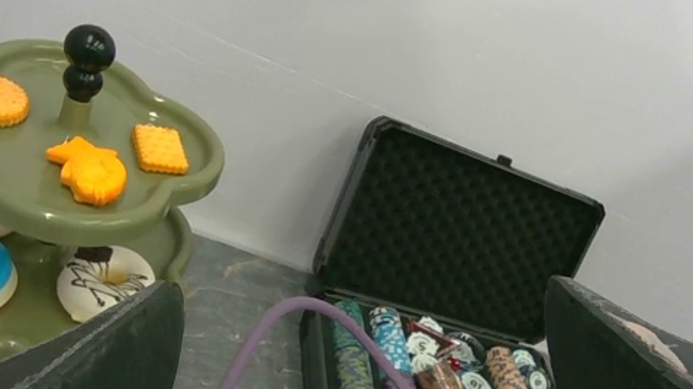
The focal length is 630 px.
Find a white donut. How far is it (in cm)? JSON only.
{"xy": [96, 283], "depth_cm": 43.5}
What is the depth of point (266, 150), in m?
0.770
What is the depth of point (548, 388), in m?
0.774
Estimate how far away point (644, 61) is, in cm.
73.8
